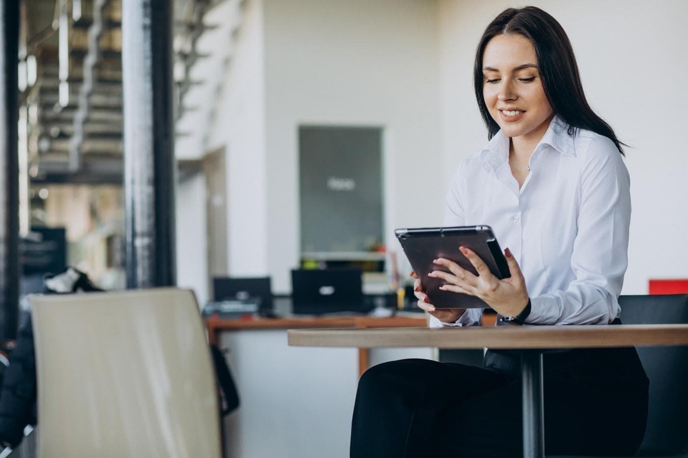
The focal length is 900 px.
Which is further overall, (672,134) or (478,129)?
(478,129)

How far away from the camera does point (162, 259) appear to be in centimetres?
479

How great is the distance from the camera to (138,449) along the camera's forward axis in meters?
2.06

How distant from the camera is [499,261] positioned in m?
1.57

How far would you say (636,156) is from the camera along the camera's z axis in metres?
5.06

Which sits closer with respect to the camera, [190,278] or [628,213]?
[628,213]

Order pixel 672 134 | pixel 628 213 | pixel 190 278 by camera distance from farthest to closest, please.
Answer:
pixel 190 278
pixel 672 134
pixel 628 213

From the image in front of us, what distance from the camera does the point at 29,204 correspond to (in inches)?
596

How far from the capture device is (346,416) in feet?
16.0

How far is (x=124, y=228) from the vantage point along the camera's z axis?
4777 mm

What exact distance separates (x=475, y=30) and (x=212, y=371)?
593cm

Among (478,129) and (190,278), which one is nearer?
(478,129)

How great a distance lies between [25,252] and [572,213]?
31.6 feet

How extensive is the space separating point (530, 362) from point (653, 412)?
2.00 feet

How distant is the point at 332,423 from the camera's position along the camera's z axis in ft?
15.9

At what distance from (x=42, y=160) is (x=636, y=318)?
1037 cm

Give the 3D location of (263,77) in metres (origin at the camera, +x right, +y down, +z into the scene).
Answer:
(-0.71, -1.33, 7.89)

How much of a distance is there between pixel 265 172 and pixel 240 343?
3.24m

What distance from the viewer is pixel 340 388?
192 inches

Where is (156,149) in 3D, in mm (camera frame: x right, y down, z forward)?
(-984, -418, 4723)

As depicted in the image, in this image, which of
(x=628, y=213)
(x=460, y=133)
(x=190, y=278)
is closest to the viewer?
(x=628, y=213)

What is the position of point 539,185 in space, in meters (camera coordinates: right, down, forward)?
(0.43, -0.09, 1.96)

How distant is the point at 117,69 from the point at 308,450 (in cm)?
713
